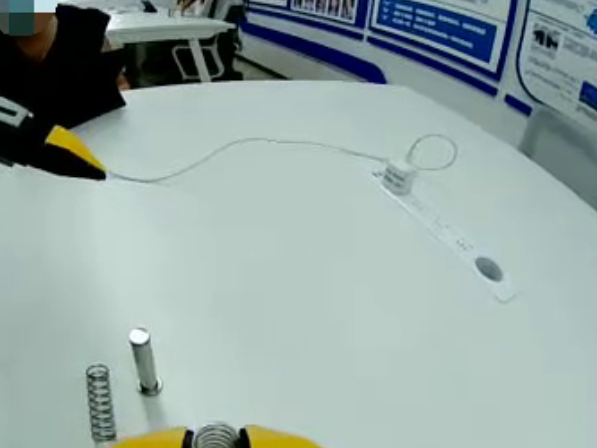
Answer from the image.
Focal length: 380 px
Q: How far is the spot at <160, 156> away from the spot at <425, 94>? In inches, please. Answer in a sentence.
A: It comes to 92.7 in.
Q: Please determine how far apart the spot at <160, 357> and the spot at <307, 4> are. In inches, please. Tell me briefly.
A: Best guess: 144.4 in.
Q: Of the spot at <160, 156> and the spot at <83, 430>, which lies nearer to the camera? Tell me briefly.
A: The spot at <83, 430>, by the look of it.
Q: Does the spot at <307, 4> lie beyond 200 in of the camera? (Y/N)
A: N.
